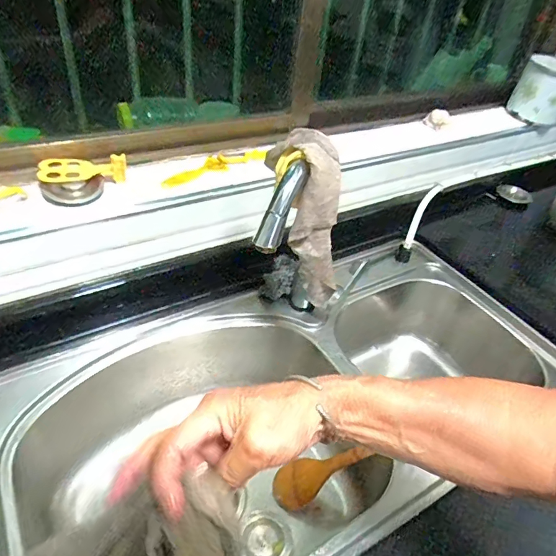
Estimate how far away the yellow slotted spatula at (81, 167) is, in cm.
65.3
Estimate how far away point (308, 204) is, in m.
0.526
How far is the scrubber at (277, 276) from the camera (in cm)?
78.3
